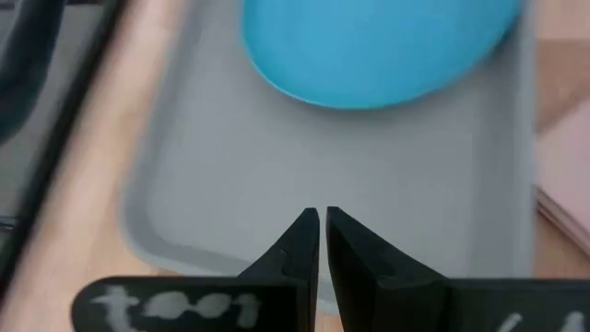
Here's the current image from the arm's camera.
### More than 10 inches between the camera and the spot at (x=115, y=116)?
Yes

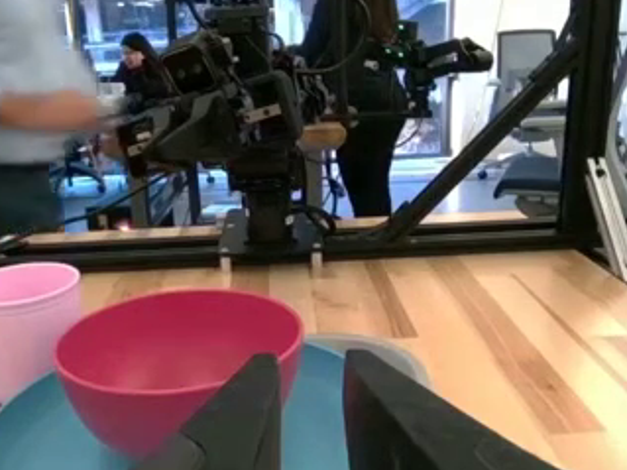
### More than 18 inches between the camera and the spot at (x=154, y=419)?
No

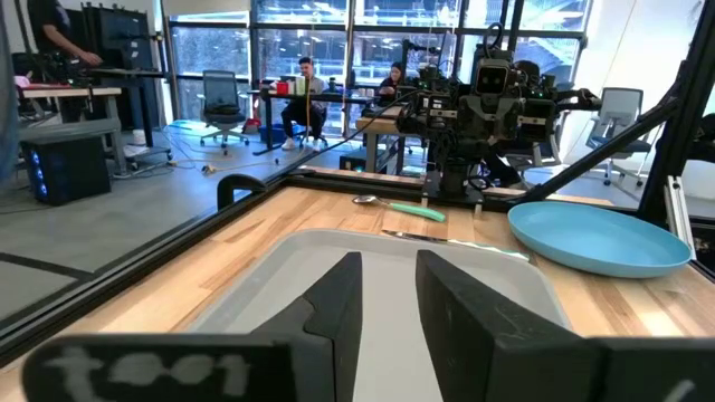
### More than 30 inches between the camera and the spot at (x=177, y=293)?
No

